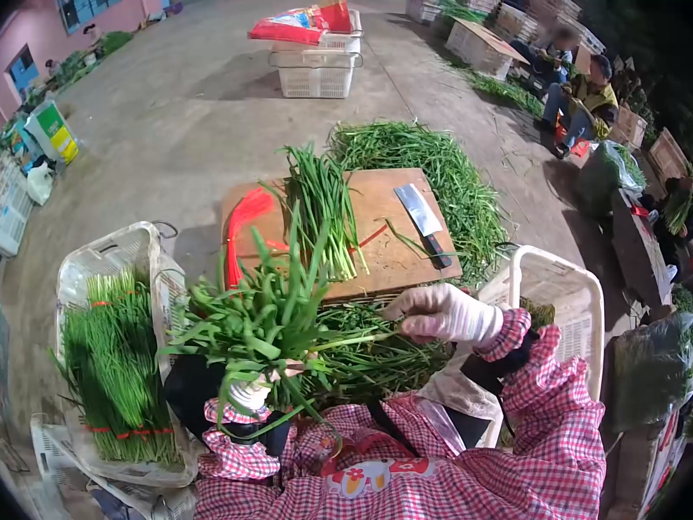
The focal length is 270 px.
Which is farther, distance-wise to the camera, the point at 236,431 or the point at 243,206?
the point at 243,206

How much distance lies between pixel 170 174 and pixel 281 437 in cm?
122.6

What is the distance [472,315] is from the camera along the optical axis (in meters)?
0.28

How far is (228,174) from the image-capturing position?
1.10 meters

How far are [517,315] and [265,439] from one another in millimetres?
379

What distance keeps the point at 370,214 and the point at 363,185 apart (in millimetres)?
100

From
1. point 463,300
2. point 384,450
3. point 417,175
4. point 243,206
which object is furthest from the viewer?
point 417,175

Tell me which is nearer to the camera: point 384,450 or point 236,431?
point 236,431

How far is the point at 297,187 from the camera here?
70.4cm

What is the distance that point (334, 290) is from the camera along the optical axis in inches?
24.46

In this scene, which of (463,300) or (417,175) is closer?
(463,300)

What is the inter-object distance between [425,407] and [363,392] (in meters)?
0.21

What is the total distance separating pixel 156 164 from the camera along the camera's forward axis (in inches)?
38.38

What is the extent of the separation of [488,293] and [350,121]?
109.2cm

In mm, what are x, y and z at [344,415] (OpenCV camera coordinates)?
(-2, 345, 521)

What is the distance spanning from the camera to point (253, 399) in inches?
11.79

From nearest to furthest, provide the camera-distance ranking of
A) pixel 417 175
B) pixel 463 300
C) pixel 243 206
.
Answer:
pixel 463 300 → pixel 243 206 → pixel 417 175

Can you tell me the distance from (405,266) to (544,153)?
171.2 cm

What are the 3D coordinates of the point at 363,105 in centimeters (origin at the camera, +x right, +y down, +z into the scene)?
(10.8, -92.3, 140.4)

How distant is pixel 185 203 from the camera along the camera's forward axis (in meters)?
1.00

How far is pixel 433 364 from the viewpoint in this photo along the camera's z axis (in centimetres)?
64.1

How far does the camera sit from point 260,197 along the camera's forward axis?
676 mm

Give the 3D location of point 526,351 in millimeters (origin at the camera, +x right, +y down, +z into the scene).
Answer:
(224, 115, 261)
